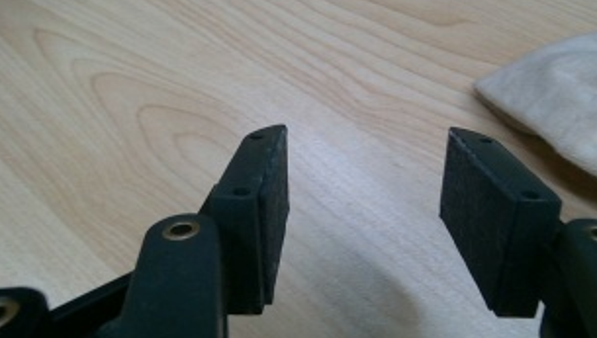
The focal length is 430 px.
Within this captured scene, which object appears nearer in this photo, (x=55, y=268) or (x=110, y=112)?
(x=55, y=268)

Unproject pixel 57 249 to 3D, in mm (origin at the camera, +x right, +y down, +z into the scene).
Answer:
(-74, 25, 139)

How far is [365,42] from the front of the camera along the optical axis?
0.605 ft

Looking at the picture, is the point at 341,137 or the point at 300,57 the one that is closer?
the point at 341,137

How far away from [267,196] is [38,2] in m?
0.20

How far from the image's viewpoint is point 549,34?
18.2 cm

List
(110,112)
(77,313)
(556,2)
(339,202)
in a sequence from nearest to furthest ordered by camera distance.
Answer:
1. (77,313)
2. (339,202)
3. (110,112)
4. (556,2)

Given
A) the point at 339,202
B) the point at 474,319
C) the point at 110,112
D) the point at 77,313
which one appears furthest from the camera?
the point at 110,112

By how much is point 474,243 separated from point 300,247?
61 mm

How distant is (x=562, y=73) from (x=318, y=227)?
0.10m

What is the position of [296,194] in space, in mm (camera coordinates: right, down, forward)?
(0, 8, 144)

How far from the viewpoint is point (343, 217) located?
0.14 meters

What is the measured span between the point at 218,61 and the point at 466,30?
11.2 centimetres

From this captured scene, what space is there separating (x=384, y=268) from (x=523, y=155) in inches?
2.68

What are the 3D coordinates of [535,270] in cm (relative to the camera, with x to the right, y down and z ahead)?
(4.1, 1.8, 7.2)

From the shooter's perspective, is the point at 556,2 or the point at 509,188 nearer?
the point at 509,188

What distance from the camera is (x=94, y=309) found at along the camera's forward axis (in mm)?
69

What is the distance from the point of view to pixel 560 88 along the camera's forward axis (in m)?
0.13

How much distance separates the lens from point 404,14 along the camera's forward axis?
0.635ft

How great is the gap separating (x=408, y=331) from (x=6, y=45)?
20.1cm

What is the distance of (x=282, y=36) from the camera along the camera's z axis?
0.19 metres

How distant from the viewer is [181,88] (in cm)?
17.3

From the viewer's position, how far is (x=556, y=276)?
67mm
